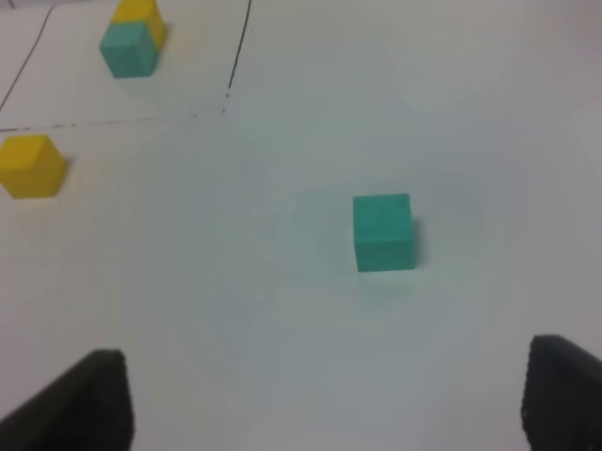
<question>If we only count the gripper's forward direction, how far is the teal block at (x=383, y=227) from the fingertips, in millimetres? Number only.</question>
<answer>261</answer>
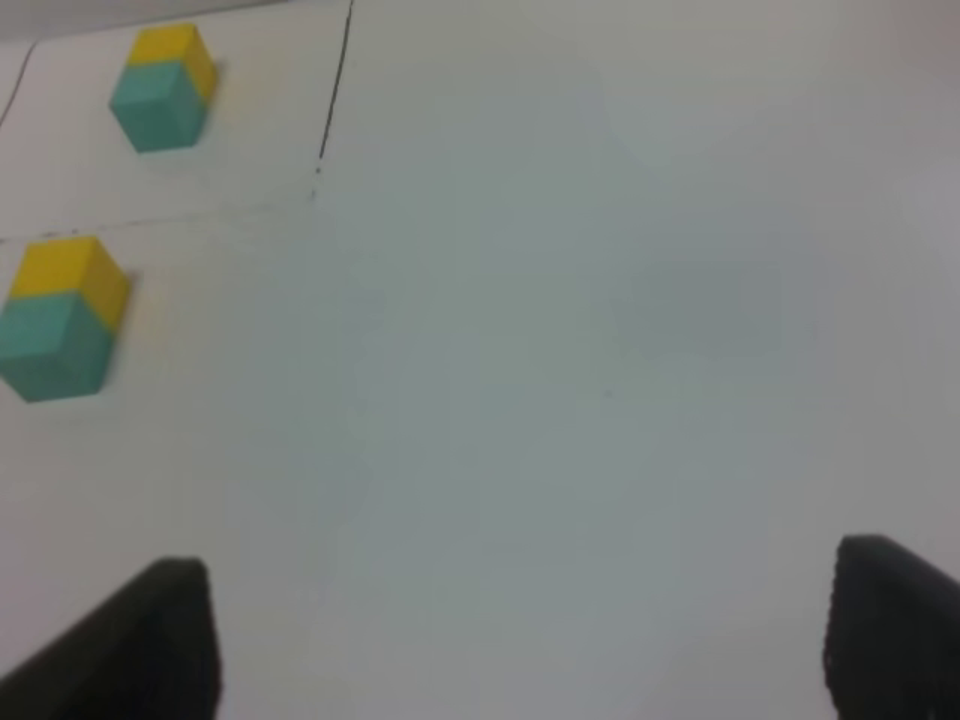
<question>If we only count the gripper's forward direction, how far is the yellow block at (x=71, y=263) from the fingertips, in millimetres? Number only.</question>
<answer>382</answer>
